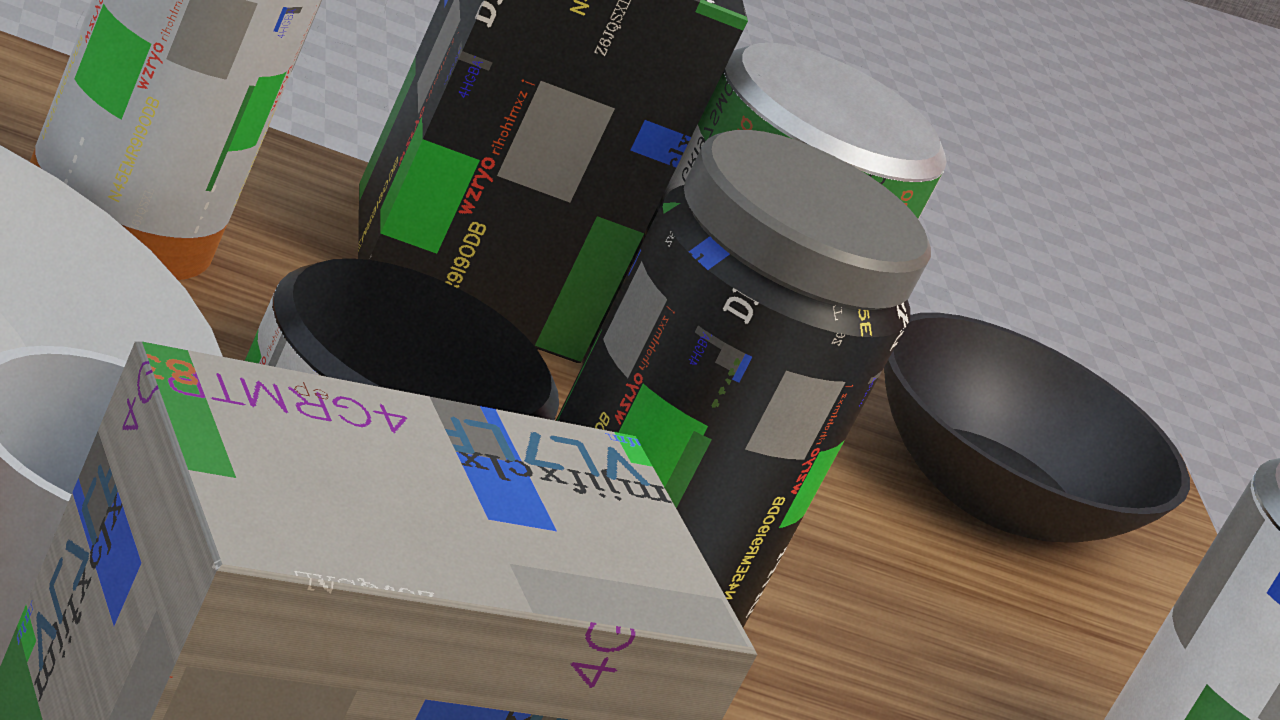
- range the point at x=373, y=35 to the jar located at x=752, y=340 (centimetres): 206.2
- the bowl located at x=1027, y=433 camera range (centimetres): 104.7
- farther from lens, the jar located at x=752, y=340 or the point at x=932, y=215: point at x=932, y=215
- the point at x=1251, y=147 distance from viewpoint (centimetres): 365.7
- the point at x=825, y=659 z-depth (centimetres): 87.7
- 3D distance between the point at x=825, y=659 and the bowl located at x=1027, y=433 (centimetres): 19.6
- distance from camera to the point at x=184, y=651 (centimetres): 48.5
